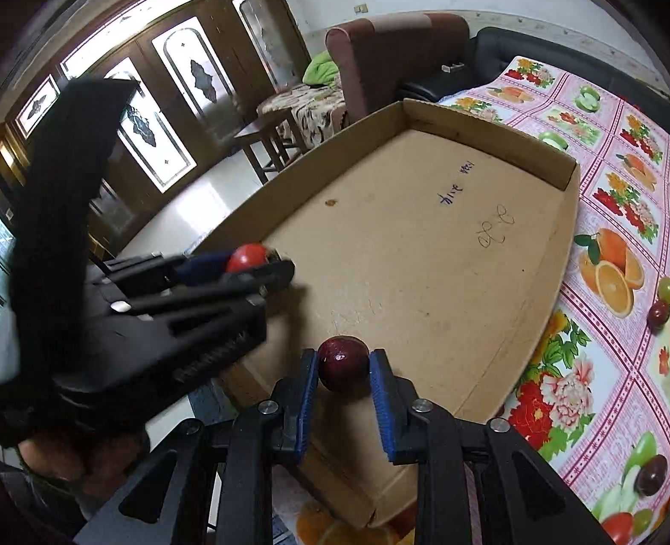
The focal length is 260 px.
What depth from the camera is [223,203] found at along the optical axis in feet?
6.54

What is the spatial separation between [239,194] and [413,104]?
1997 mm

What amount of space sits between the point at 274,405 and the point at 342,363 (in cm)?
4.5

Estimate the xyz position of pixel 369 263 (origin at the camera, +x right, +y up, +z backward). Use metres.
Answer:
(0.023, 0.006, -0.175)

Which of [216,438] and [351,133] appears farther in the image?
[351,133]

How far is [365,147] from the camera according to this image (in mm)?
251

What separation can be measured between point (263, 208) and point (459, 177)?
6.74 inches

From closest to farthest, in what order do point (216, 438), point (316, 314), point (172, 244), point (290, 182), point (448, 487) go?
point (448, 487), point (216, 438), point (316, 314), point (290, 182), point (172, 244)

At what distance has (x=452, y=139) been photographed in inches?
9.52

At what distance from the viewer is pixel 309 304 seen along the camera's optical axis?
0.17m

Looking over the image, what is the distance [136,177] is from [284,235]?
298.9 centimetres

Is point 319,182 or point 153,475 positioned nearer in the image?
point 153,475

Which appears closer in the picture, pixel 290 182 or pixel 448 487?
pixel 448 487

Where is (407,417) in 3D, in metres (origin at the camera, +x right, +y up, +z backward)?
(0.023, -0.045, -0.071)

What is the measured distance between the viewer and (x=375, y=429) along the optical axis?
0.382 feet

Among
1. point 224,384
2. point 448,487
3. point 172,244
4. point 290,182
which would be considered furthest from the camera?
point 172,244

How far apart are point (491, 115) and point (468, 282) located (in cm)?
28.5

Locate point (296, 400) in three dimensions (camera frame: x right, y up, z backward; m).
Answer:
(-0.013, -0.042, -0.079)

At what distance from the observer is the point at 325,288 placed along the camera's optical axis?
0.17m

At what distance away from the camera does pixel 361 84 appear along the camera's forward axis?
1.03 metres

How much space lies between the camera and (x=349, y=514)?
0.07 metres

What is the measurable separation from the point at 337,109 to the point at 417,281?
1.55m

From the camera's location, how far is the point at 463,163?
0.698 feet
